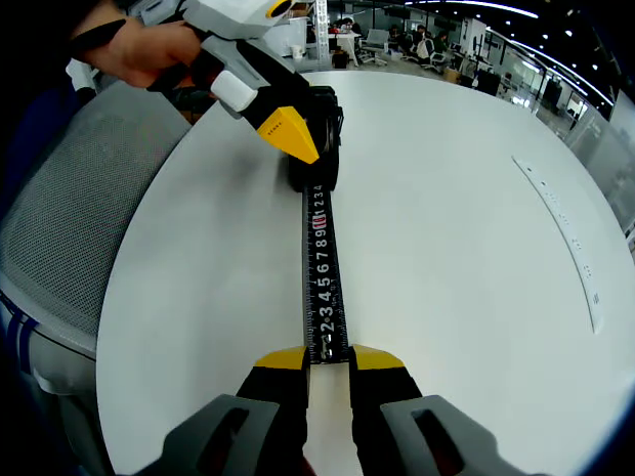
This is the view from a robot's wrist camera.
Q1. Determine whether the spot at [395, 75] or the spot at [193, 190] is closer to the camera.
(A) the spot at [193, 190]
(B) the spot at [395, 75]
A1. A

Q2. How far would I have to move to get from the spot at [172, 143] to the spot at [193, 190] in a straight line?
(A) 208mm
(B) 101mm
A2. A

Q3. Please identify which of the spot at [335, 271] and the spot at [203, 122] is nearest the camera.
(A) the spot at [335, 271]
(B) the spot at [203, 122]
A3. A

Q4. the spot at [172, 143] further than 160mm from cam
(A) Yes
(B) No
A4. A

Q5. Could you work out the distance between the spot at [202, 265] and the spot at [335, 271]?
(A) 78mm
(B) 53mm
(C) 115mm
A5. C

